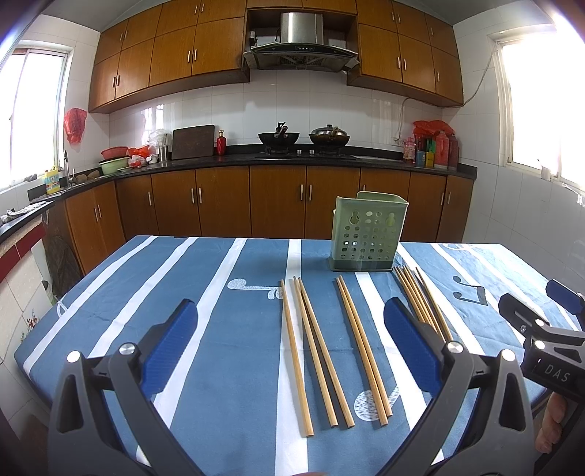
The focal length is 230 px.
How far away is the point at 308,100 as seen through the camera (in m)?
1.744

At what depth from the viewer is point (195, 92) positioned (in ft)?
5.403

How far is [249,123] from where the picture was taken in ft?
5.914

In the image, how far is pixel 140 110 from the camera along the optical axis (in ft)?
5.388

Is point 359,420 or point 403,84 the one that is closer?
point 359,420

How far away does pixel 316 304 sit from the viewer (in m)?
0.336

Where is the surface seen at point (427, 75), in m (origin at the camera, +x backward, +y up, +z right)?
(-1.307, 1.433, 1.197)

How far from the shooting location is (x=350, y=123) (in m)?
1.833

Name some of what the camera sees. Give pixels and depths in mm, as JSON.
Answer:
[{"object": "blue striped tablecloth", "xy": [219, 366], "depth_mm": 222}, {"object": "single stick", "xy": [295, 359], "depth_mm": 237}, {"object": "green perforated utensil holder", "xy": [367, 230], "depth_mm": 390}]

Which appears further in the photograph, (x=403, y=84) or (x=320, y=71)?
(x=320, y=71)

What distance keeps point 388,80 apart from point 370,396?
2.010m

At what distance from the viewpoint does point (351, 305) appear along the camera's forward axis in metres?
0.323

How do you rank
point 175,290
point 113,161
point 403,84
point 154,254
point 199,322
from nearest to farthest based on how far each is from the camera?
point 199,322
point 175,290
point 154,254
point 403,84
point 113,161

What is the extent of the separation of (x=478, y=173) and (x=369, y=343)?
207.2 centimetres

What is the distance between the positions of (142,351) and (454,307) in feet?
1.391

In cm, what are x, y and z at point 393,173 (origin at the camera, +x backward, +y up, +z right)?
(-147.0, 48.0, 74.0)

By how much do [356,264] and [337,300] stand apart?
0.103 metres

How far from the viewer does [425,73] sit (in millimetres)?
1296
